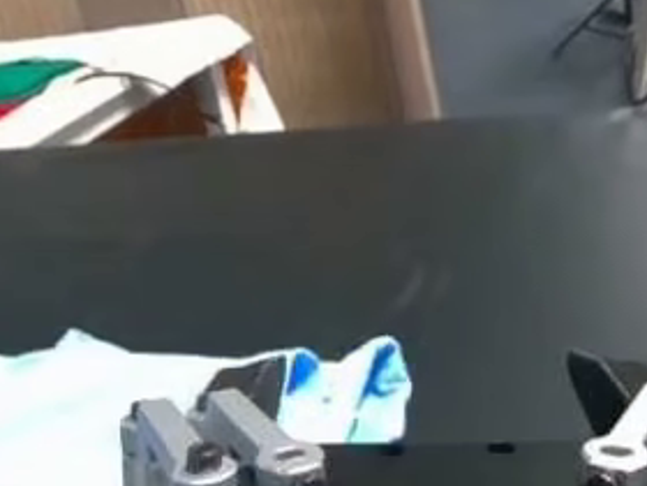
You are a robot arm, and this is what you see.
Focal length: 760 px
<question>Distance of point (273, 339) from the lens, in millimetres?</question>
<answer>Depth: 418 millimetres.</answer>
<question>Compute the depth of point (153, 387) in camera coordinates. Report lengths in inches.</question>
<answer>14.6 inches, roughly.</answer>
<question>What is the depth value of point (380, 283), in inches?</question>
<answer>Depth: 17.3 inches.</answer>
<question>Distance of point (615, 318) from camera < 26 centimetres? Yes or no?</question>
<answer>No.</answer>
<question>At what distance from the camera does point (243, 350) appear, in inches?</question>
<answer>About 16.4 inches.</answer>
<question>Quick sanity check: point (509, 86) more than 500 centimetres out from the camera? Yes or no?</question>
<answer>No.</answer>
